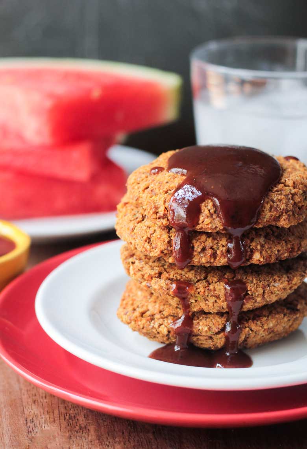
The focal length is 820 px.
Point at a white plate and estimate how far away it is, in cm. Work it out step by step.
Pixel: (85, 220)
Edges: (34, 242), (149, 153)
Size in pixels = sqrt((149 - 34)^2 + (242 - 153)^2) = 145 px
Real size: about 9.8 cm
Depth = focal length * real size / size in pixels = 820 * 9.8 / 145 = 55.4 cm
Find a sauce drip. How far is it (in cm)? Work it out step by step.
Pixel: (235, 214)
Edges: (199, 364), (224, 145)
Size in pixels = sqrt((224 - 199)^2 + (364 - 145)^2) = 220 px
Real size: about 10.2 cm
Depth = focal length * real size / size in pixels = 820 * 10.2 / 220 = 38.0 cm
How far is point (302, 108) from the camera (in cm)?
57.1
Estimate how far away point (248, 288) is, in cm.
38.3
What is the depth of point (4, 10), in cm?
71.1
